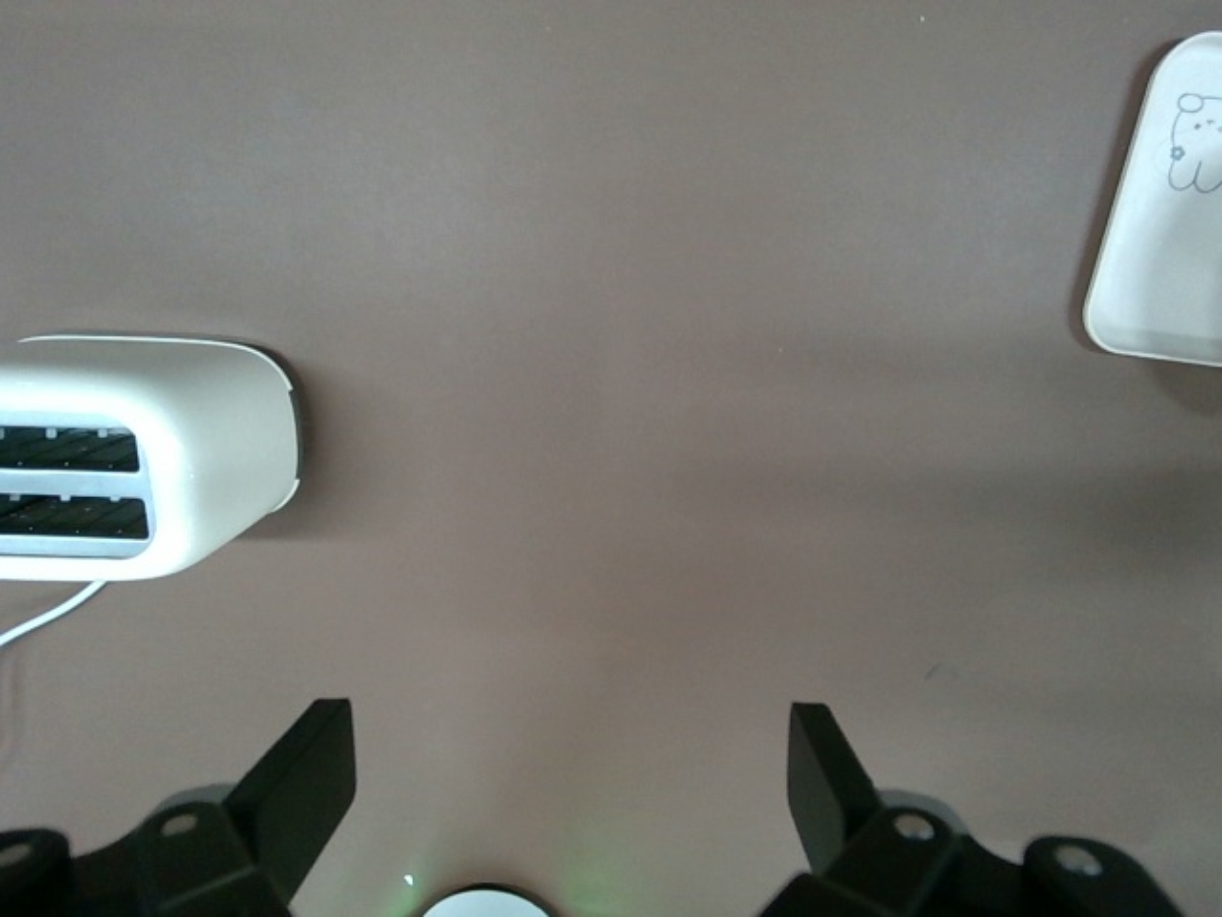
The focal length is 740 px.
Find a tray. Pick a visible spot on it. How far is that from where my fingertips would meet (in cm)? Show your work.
Where the fingertips would meet: pixel (570, 746), depth ≈ 16.4 cm
Tray: pixel (1165, 249), depth ≈ 54.7 cm
Ahead = object depth − fingertip depth = 54.7 − 16.4 = 38.3 cm
Right of the fingertips ≈ 42.0 cm
Down from the fingertips ≈ -22.4 cm
Straight-line distance = √(ahead² + right² + down²) = √(38.3² + 42.0² + (-22.4)²) = 61.1 cm
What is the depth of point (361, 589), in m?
0.614
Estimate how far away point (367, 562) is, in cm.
60.8
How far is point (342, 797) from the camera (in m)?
0.147
